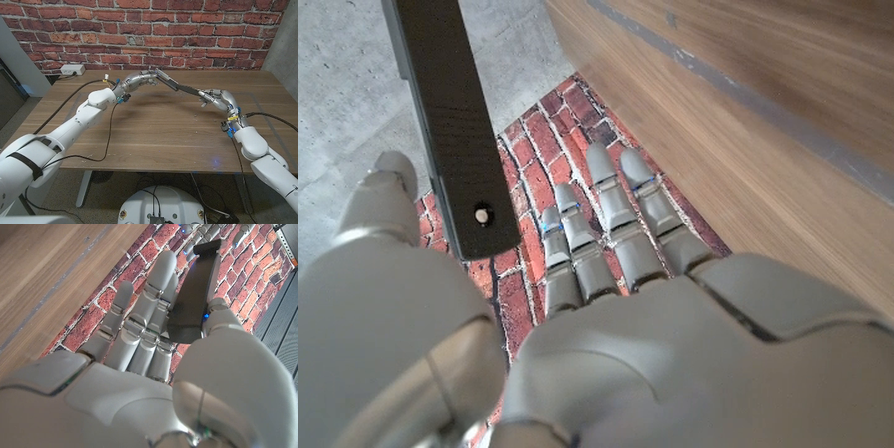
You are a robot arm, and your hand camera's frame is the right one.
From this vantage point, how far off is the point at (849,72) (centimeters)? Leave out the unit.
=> 16.7
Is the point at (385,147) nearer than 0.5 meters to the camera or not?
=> no
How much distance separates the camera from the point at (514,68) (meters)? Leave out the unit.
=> 0.838
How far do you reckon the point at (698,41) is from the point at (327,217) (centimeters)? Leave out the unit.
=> 117.1
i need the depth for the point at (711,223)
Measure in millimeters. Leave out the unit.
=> 470
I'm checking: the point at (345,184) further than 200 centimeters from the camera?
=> no
